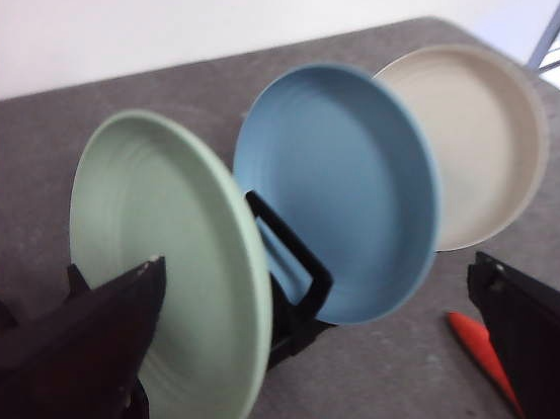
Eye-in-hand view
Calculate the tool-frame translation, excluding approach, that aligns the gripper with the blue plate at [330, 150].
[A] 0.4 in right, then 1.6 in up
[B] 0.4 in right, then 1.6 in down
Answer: B
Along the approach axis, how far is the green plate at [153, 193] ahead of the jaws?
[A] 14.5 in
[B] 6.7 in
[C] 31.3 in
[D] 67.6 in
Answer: B
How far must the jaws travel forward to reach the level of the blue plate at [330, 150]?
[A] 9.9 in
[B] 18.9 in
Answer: A
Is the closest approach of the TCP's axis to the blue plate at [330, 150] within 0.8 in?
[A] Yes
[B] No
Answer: B
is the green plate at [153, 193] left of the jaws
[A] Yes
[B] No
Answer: A
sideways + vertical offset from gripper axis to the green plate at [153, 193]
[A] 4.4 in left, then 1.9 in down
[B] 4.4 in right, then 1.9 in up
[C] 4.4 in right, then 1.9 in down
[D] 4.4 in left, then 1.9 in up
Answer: A
